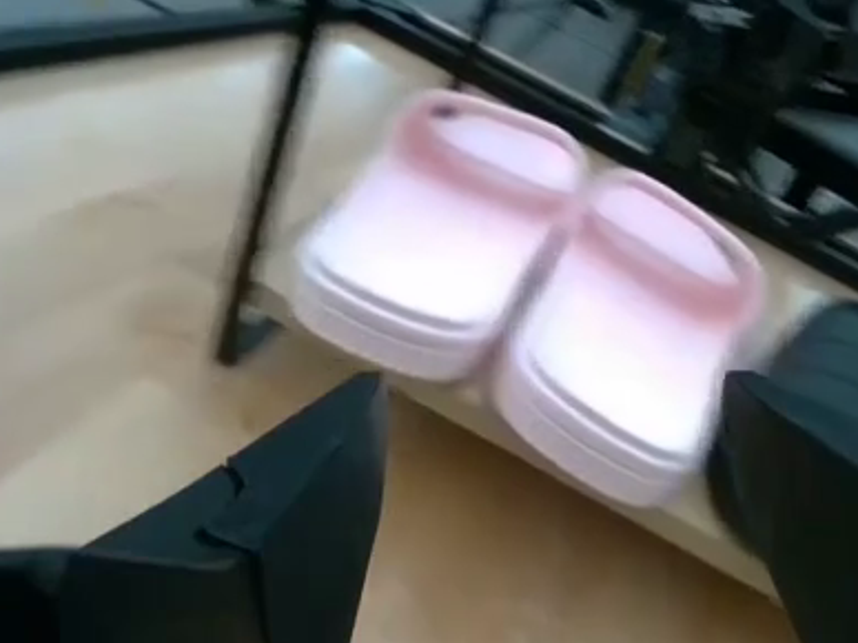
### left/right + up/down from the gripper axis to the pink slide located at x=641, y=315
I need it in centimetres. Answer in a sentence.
Aligning the claw with the pink slide located at x=641, y=315 in the gripper frame takes 5.3 cm to the right and 6.7 cm down.

